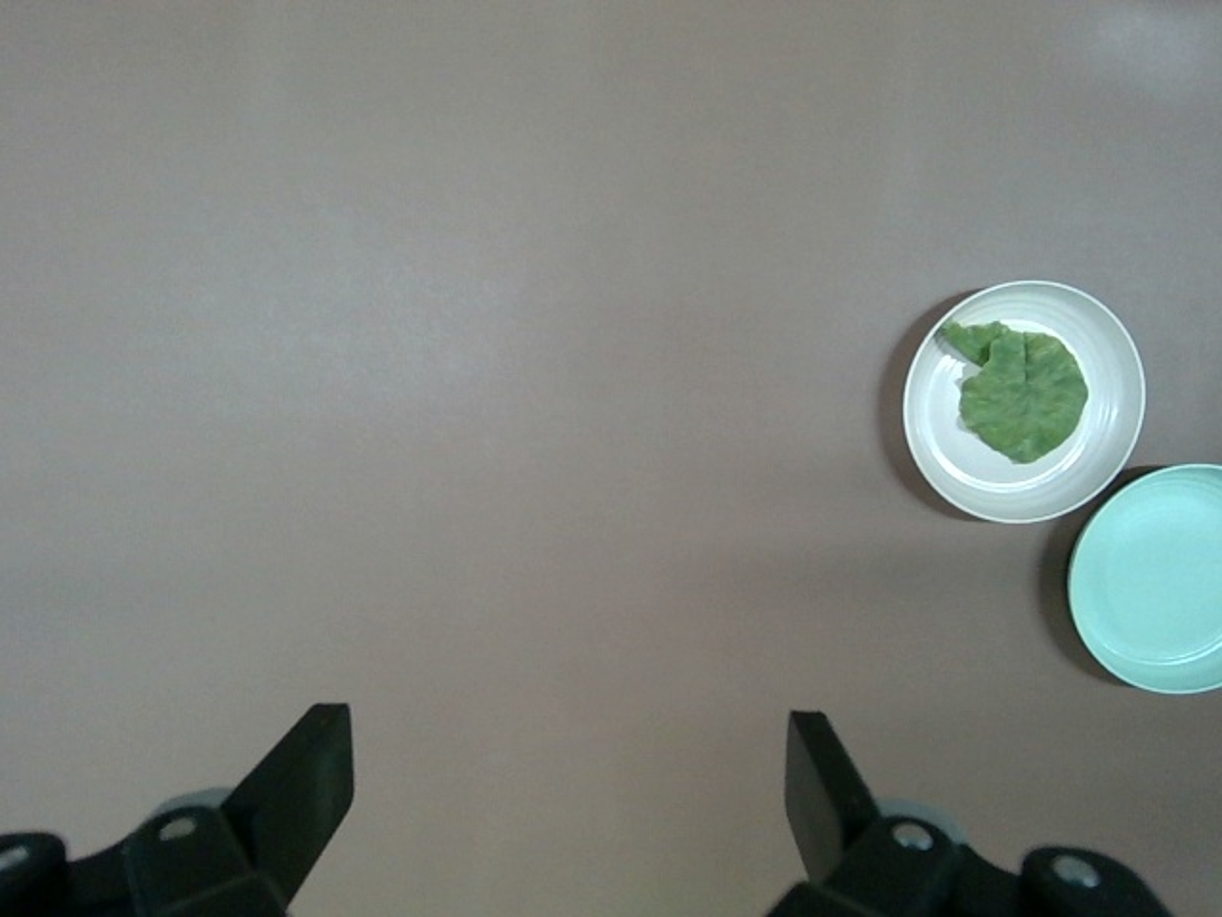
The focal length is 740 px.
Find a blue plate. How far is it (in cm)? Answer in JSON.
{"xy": [1148, 554], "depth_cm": 63.2}
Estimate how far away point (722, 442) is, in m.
0.628
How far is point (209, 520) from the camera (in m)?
0.634
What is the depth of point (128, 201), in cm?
60.4
